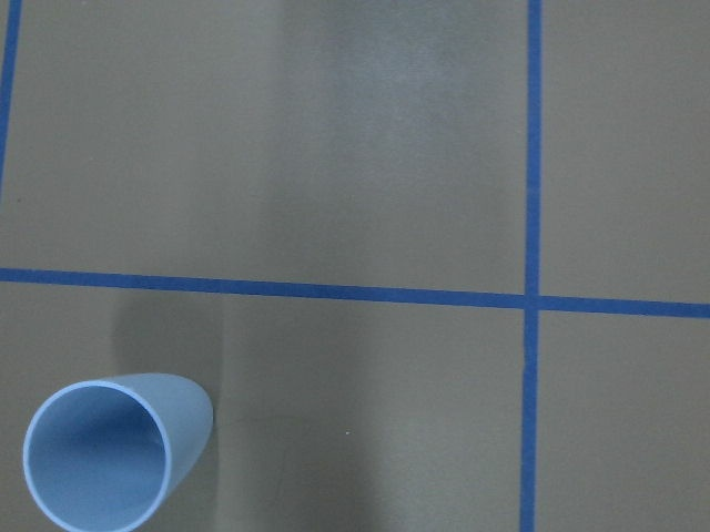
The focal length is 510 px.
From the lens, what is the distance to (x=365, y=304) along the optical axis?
0.37m

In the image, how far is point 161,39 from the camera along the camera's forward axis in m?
0.39

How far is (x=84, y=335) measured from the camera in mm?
374

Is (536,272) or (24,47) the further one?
(24,47)

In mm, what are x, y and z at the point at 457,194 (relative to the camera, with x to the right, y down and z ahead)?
(74, -50, 368)

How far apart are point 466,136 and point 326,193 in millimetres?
109

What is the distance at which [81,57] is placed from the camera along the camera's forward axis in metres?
0.39

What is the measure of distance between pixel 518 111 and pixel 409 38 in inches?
3.80

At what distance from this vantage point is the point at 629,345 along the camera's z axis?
0.35 m

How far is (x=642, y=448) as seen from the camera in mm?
350

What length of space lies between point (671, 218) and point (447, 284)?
164 mm

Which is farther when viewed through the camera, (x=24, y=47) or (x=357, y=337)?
(x=24, y=47)

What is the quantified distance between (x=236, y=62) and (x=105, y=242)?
0.543ft

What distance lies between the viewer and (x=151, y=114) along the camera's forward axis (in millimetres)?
384

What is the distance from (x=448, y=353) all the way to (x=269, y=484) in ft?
0.52

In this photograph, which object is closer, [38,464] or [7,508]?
[38,464]

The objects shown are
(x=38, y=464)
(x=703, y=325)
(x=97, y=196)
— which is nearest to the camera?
(x=38, y=464)

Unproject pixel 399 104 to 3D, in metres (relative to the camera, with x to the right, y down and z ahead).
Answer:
(0.033, -0.117, 0.375)

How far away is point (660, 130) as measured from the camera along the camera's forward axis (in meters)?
0.36

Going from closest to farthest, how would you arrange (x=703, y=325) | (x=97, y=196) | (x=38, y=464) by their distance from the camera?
(x=38, y=464) < (x=703, y=325) < (x=97, y=196)

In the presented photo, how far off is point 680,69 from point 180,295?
1.302 ft

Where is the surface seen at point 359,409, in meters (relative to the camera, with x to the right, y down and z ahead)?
(0.003, 0.103, 0.361)

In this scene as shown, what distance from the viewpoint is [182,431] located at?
292 mm
